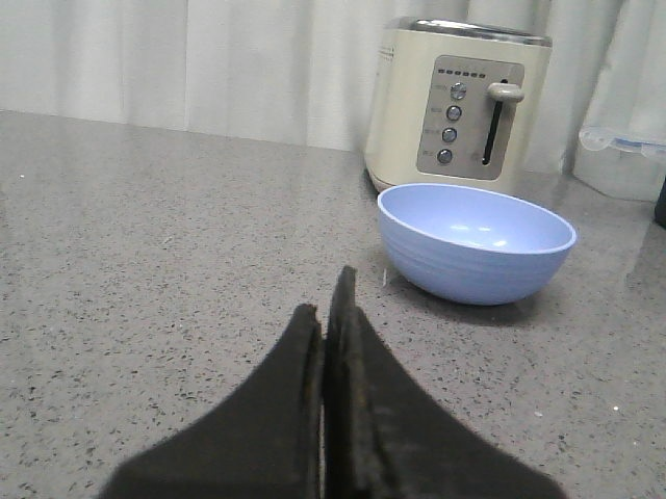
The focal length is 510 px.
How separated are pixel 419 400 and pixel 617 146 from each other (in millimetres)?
688

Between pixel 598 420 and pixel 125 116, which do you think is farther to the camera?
pixel 125 116

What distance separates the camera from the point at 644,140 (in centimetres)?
64.4

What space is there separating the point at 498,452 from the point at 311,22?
0.718 metres

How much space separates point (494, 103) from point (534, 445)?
0.329 m

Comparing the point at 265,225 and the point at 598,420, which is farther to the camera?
the point at 265,225

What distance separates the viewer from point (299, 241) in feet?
1.367

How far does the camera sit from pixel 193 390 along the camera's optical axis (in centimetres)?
23.8

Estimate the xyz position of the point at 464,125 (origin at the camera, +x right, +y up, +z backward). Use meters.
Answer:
(0.123, 0.095, -0.482)

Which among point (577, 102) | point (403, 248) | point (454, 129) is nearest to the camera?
point (403, 248)

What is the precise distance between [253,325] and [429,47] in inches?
12.03

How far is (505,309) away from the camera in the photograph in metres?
0.348

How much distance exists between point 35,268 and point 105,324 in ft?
0.282

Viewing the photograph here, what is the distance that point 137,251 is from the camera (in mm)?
369

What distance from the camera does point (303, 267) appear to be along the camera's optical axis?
1.221 feet

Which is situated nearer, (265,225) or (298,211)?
(265,225)

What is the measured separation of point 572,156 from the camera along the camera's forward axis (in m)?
0.768

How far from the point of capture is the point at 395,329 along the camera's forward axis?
307mm

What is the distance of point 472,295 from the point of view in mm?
316

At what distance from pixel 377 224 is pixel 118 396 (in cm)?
29.4

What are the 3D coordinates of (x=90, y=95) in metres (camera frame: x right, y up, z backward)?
(-0.350, 0.189, -0.739)

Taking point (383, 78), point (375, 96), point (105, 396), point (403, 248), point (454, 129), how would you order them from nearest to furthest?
point (105, 396)
point (403, 248)
point (454, 129)
point (383, 78)
point (375, 96)

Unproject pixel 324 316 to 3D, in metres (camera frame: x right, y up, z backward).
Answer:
(-0.006, -0.055, -0.311)
